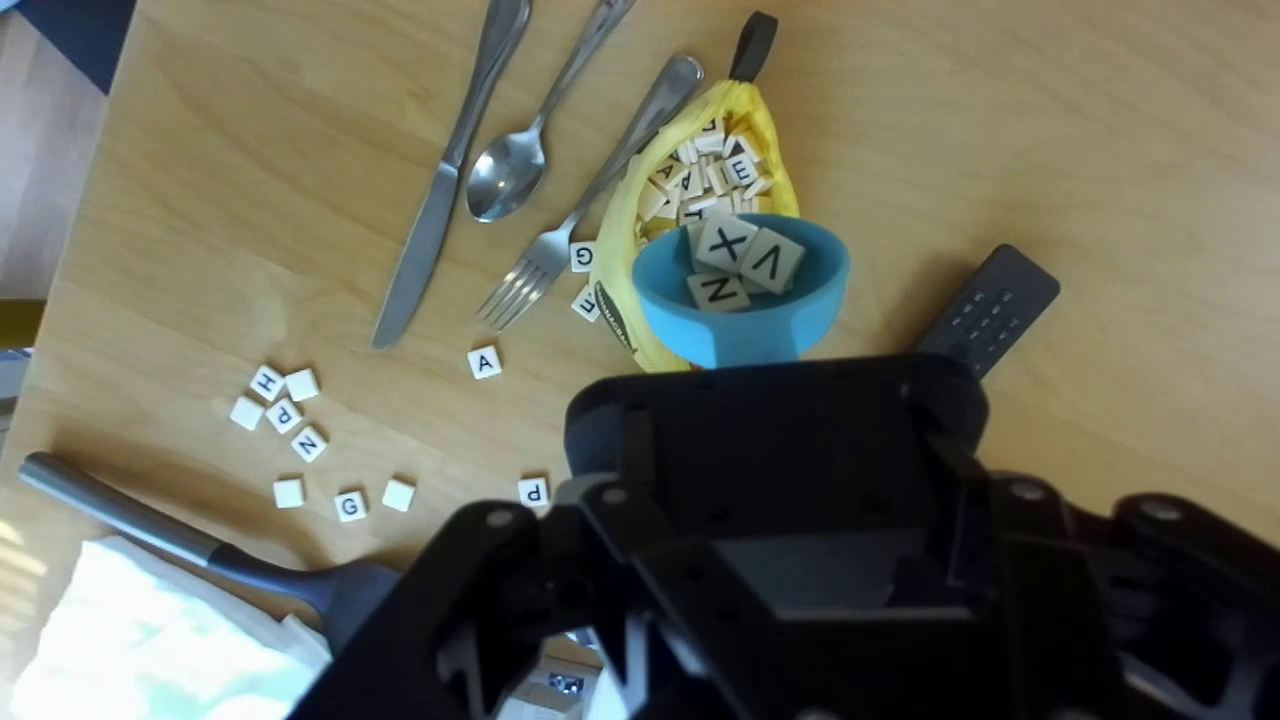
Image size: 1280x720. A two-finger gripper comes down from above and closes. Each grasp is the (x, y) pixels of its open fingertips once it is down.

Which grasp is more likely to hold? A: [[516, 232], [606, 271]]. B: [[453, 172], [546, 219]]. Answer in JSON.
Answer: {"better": "B", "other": "misses"}

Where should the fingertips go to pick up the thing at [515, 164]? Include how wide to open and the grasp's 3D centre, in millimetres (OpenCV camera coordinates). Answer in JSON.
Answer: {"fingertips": [[497, 126], [508, 231]], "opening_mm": 66, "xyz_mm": [-92, -120, 474]}

